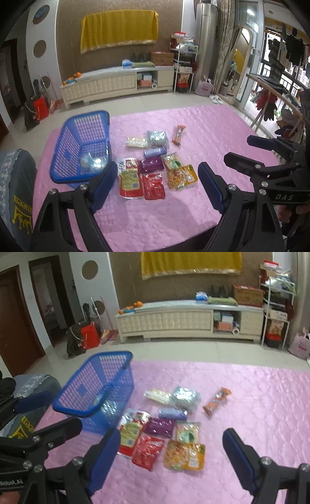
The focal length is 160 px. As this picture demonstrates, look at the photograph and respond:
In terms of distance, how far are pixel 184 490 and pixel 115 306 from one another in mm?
2209

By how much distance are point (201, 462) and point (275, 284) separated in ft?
5.56

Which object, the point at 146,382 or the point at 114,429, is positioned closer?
the point at 114,429

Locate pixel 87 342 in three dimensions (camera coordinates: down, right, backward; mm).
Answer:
(-493, -937, -1962)

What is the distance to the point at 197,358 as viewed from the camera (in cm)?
138.4

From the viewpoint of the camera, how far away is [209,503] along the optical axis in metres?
0.22

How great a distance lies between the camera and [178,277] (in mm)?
1559

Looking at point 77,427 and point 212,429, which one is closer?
point 77,427

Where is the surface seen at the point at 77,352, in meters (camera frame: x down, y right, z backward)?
(-0.357, -1.085, -1.926)

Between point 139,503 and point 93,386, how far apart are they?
410mm

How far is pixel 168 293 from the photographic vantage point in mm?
1729

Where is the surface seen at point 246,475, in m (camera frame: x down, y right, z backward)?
(0.054, 0.049, -0.061)

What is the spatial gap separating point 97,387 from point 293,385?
73.7cm

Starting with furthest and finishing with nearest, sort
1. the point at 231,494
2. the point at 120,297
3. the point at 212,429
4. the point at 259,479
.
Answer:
the point at 120,297
the point at 212,429
the point at 231,494
the point at 259,479

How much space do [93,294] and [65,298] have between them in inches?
64.52

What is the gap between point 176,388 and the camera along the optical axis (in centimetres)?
45.6

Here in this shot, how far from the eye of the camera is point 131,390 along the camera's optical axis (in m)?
0.51

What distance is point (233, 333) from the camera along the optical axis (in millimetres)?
1489

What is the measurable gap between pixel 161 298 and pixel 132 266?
0.61m

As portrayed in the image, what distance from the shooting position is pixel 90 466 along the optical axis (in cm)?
6.8

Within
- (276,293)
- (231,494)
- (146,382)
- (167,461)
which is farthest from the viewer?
(276,293)

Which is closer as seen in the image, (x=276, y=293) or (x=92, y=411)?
(x=92, y=411)

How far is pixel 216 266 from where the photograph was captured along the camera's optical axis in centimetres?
128.8
